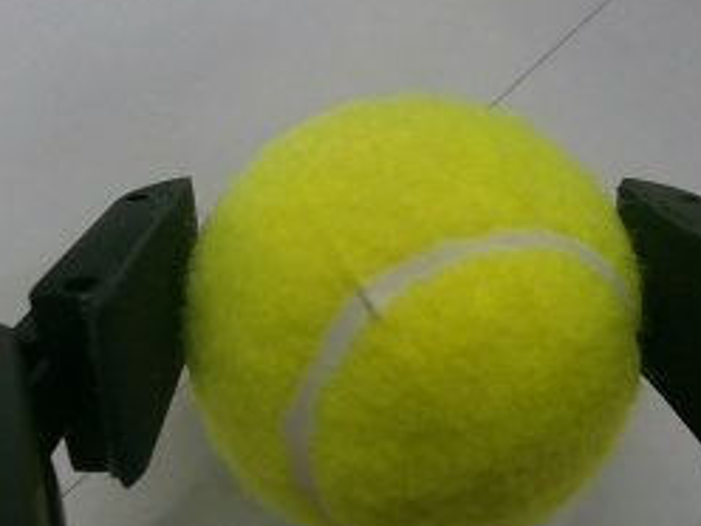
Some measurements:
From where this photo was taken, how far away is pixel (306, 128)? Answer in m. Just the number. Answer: 0.075
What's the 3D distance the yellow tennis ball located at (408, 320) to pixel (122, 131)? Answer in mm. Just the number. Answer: 103
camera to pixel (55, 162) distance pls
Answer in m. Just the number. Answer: 0.133
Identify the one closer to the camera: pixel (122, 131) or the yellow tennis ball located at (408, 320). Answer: yellow tennis ball located at (408, 320)
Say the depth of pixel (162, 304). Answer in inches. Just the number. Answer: 3.5
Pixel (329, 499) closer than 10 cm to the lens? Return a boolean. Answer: true
